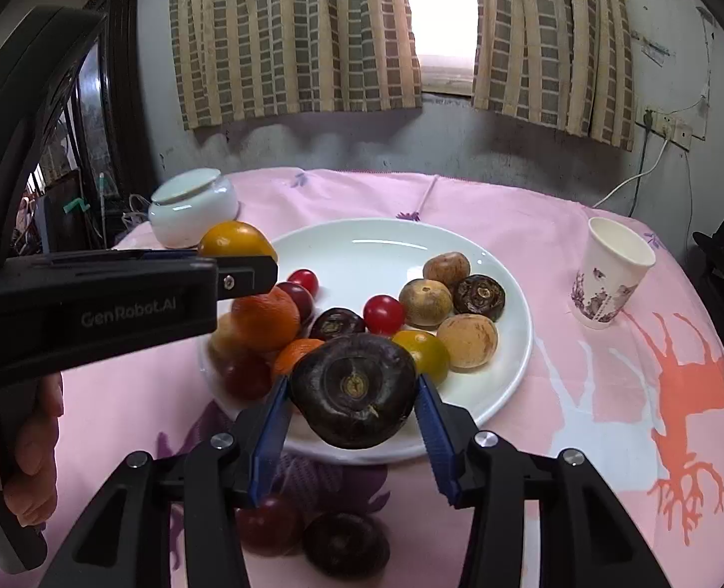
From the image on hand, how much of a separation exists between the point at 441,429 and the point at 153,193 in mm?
1691

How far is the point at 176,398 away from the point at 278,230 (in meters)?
0.240

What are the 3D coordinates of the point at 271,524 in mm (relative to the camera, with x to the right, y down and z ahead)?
(-42, 107, 108)

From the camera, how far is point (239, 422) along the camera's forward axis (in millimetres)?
86

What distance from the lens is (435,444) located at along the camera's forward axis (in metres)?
0.086

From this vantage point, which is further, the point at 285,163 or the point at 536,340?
the point at 285,163

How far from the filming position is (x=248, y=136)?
1.008 meters

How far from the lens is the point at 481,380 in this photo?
191 mm

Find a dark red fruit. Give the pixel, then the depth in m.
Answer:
(270, 524), 0.108 m

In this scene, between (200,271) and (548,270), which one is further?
(548,270)

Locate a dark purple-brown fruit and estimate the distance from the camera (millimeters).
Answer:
[353,390], 105 millimeters

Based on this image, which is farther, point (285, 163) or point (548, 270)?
point (285, 163)

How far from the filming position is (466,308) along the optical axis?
22.9cm

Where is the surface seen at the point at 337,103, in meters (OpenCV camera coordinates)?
(-0.064, -0.518, 0.715)

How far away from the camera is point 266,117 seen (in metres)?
0.942

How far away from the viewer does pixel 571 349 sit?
0.682ft

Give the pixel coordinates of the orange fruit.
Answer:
(234, 238)

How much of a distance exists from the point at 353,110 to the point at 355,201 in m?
0.535

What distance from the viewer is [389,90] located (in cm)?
71.1

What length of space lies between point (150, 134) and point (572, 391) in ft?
5.748
